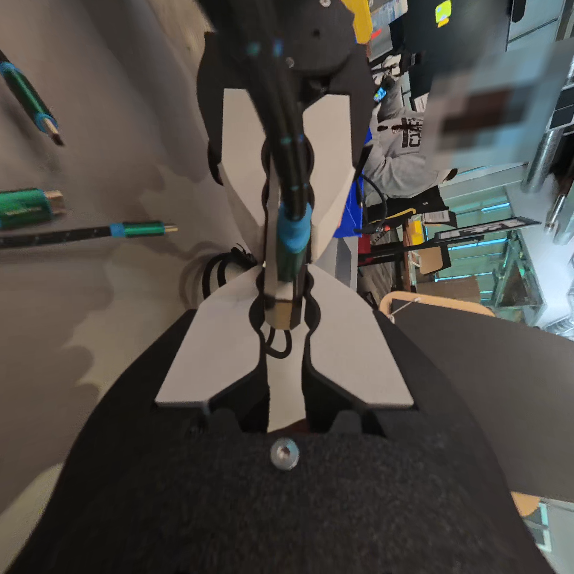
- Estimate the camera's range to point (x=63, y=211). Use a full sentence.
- Point (x=63, y=211) is at a depth of 16.9 cm.
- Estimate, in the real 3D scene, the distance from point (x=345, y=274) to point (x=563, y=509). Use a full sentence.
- Taking depth into account, point (x=345, y=274) and point (x=563, y=509) are 688.9 cm apart.
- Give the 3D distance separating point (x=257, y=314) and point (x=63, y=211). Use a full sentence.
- The real-world distance between point (x=257, y=314) and point (x=63, y=211) is approximately 17.4 cm.
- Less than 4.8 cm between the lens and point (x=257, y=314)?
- No
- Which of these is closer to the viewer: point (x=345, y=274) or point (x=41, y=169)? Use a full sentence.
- The nearer to the camera, of point (x=345, y=274) and point (x=41, y=169), is point (x=41, y=169).
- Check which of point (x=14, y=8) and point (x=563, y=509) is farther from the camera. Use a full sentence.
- In this photo, of point (x=14, y=8) and point (x=563, y=509), the more distant one is point (x=563, y=509).
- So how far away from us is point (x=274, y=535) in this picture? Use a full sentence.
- Point (x=274, y=535) sits 3.9 cm from the camera.
